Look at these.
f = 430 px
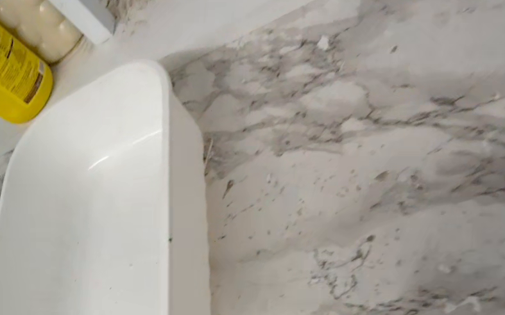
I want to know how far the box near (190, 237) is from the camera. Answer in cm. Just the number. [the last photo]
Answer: 24.5
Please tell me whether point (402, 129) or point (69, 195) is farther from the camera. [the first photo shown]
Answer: point (69, 195)
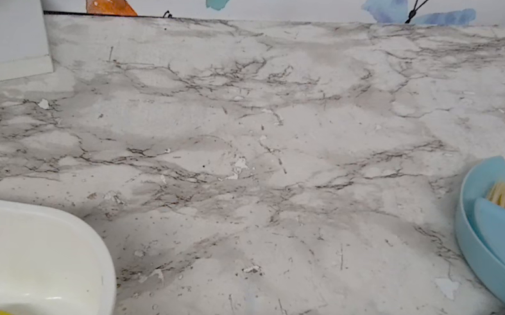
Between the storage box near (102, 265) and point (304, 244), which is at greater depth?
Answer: point (304, 244)
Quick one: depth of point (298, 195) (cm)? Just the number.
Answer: 31.8
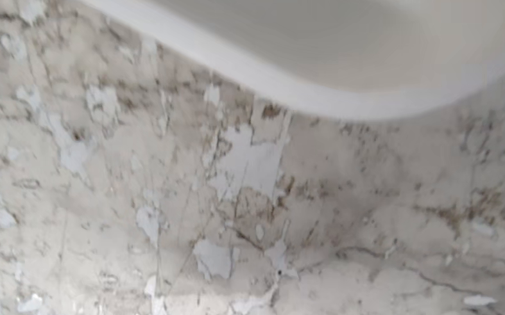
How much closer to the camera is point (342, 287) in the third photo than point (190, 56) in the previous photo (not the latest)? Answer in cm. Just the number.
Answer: 26.5
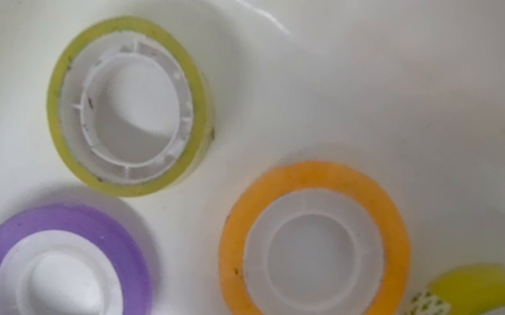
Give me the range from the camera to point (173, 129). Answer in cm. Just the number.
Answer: 12.6
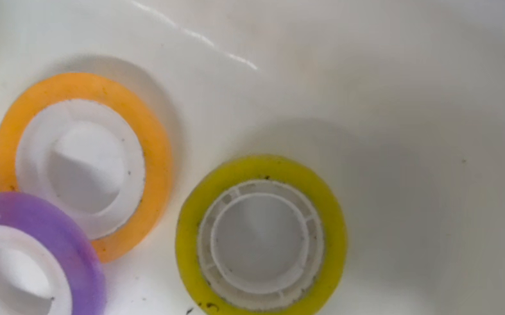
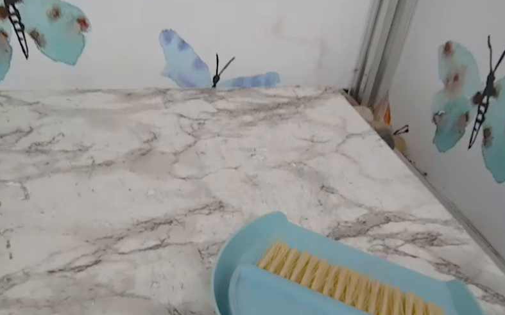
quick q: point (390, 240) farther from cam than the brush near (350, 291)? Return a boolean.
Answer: true
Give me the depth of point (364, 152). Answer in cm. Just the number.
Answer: 39.0
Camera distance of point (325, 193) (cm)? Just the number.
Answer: 33.0
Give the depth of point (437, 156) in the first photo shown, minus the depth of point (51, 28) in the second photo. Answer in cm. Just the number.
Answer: -19.5
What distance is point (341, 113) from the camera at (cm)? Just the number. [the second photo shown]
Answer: 38.8
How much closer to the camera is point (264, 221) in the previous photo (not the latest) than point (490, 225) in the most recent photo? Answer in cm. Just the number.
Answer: 25.7
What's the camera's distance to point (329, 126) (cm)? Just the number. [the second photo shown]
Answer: 37.6
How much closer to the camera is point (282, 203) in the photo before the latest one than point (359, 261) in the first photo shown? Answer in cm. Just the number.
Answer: 10.9
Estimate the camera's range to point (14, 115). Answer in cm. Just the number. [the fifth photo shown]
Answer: 12.6
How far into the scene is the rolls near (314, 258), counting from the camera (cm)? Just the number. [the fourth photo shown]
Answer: 12.6
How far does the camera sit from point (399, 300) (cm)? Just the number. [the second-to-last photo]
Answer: 13.8
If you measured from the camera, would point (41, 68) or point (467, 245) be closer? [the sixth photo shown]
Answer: point (467, 245)
